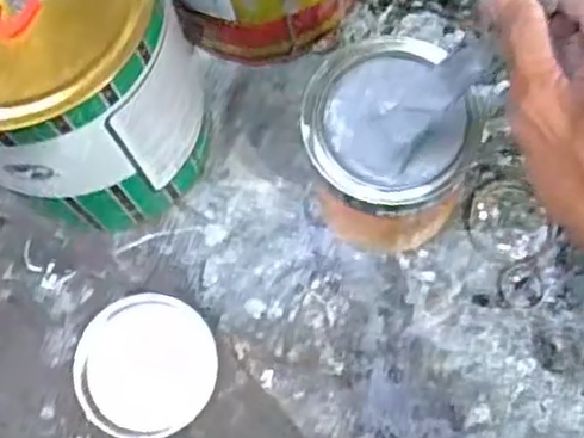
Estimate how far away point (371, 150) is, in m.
0.500
